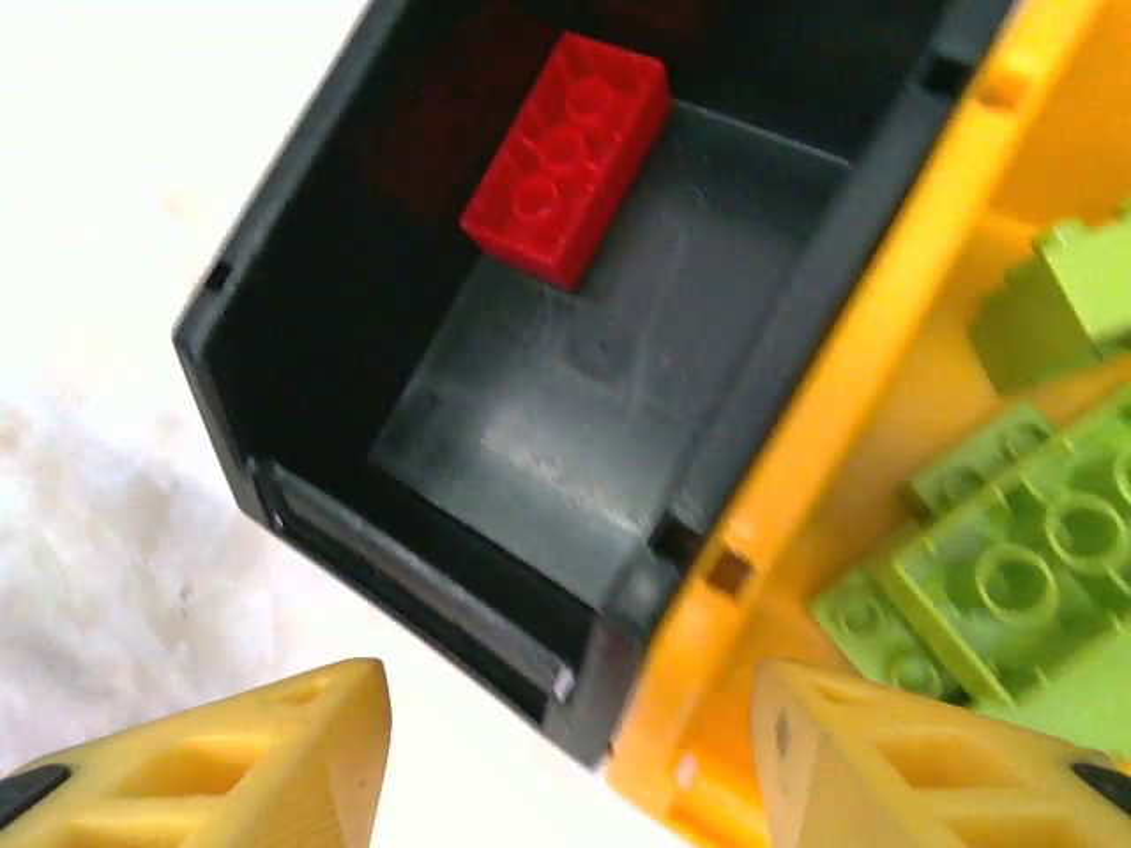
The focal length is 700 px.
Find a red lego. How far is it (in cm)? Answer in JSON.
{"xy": [584, 133], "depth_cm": 19.4}
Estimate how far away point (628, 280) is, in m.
0.205
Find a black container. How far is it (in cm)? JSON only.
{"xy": [508, 454], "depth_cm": 20.6}
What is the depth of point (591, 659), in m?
0.124
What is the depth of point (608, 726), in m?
0.136
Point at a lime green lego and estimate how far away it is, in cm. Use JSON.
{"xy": [1018, 431], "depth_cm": 15.2}
